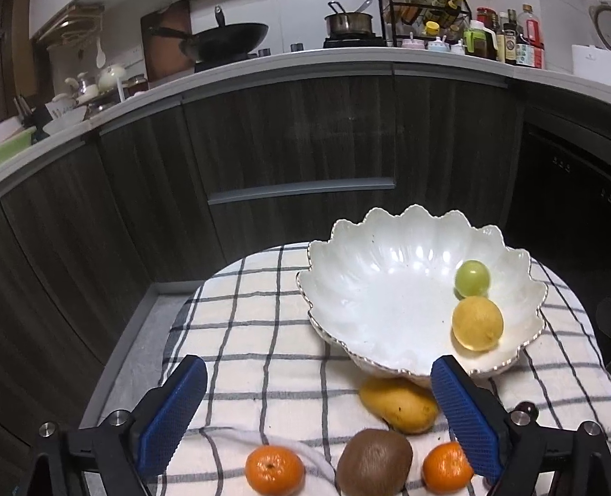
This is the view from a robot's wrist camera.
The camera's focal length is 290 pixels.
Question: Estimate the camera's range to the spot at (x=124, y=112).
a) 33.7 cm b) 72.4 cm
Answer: b

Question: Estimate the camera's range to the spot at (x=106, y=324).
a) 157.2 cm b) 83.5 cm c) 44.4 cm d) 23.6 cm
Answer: b

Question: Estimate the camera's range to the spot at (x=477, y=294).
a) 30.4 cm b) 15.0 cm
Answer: a

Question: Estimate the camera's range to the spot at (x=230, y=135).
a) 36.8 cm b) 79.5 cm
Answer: b

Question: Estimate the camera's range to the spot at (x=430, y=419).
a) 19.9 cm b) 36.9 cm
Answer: a

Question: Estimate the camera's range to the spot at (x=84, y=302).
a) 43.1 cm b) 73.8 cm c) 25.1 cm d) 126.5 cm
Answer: b

